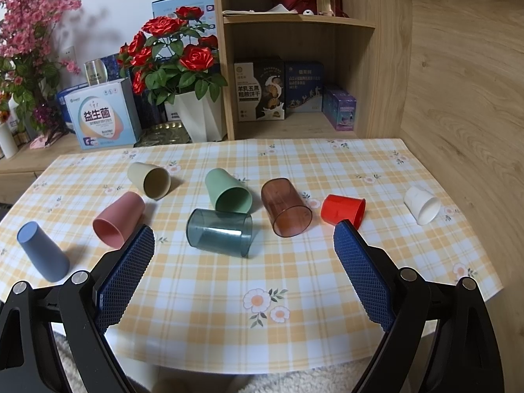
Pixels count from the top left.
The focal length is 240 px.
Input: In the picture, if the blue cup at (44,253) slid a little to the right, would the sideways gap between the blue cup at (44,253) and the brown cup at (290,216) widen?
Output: No
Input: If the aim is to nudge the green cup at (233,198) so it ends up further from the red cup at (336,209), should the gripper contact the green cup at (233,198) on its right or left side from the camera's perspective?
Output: Right
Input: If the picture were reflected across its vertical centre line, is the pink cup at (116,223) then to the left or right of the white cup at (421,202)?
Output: Right
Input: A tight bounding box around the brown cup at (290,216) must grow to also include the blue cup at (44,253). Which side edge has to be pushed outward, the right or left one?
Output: Left
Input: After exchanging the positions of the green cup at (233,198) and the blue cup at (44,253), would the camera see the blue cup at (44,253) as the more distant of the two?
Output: Yes
